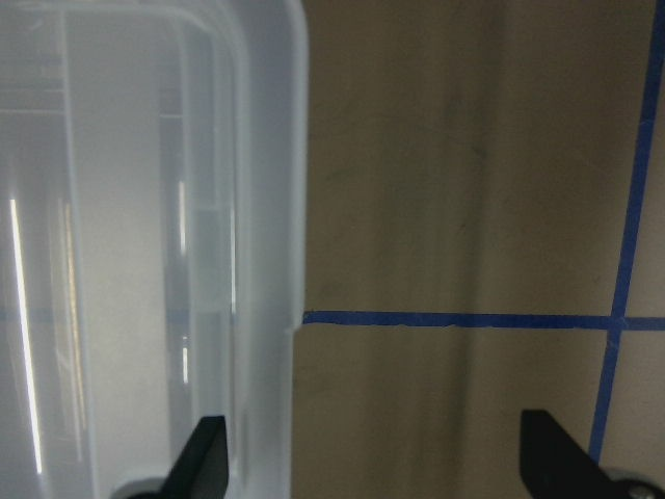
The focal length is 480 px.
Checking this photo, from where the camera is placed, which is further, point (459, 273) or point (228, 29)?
point (459, 273)

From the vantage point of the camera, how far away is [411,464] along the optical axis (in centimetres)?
35.7

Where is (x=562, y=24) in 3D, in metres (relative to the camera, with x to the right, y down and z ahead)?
(0.140, -0.138, 0.295)

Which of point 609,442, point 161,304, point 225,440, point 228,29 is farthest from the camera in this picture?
point 609,442

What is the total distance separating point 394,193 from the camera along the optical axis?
1.028ft

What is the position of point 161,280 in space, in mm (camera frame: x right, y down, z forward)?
(-114, 20, 317)

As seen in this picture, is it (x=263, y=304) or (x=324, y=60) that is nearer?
(x=324, y=60)

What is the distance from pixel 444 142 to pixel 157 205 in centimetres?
18.6

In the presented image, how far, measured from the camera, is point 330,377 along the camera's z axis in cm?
33.9

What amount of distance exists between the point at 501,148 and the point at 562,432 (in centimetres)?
21.9

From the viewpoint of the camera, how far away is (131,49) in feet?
0.94

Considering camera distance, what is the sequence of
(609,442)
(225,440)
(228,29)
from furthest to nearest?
1. (609,442)
2. (228,29)
3. (225,440)

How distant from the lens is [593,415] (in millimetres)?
353

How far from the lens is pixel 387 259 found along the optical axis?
1.059 ft

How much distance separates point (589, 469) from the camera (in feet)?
0.36

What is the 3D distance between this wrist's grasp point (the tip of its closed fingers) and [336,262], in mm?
169

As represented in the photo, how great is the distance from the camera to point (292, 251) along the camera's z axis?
31.9 centimetres

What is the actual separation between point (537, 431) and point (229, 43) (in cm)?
26.2

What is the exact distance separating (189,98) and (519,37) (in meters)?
0.20

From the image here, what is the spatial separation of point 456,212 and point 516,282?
2.57 inches

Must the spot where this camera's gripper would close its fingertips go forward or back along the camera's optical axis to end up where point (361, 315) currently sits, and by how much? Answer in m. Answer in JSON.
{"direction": "forward", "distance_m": 0.170}

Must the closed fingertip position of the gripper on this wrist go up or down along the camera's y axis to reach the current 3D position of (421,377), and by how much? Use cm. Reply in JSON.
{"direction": "down", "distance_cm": 3.3}

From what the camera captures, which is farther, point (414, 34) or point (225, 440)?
point (414, 34)

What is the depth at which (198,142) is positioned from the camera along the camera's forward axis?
0.984ft

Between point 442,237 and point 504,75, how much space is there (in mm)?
108

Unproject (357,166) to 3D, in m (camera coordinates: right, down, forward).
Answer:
(0.015, -0.053, 0.309)

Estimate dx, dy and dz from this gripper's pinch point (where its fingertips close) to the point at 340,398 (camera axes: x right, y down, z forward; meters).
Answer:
(-0.008, 0.048, 0.183)
